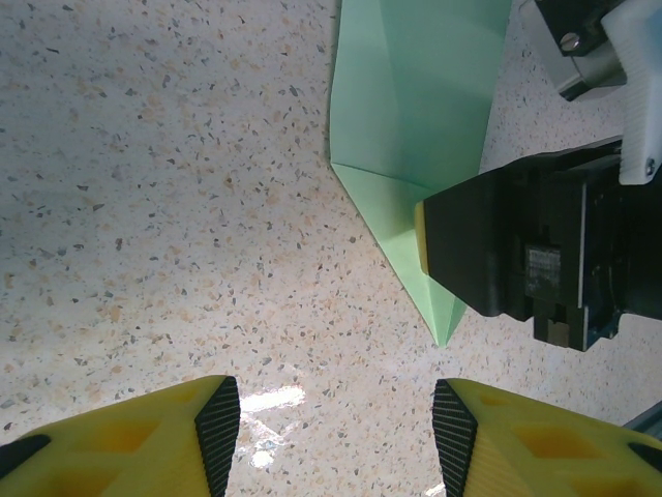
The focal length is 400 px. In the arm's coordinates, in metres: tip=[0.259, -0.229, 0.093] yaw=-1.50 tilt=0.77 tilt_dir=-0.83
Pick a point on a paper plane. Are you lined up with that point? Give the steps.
Paper plane: at (414, 104)
Going straight down, the gripper lands at: (210, 328)
Offset right in the picture ≈ 0.112 m
Offset up in the picture ≈ 0.110 m
Picture right, in the arm's axes = (cos(yaw), sin(yaw)) = (cos(-1.50), sin(-1.50)) = (0.071, -0.997)
Picture up, in the arm's axes = (-sin(yaw), cos(yaw)) = (0.997, 0.071)
Move = offset right × picture right + offset up × picture up = 0.112 × (0.071, -0.997) + 0.110 × (0.997, 0.071) = (0.118, -0.104) m
New position = tip + move = (0.259, -0.229) + (0.118, -0.104) = (0.377, -0.333) m
Distance to move = √(0.118² + (-0.104)²) = 0.157 m
Lined up (within 0.02 m)? 0.157 ≥ 0.02, so no
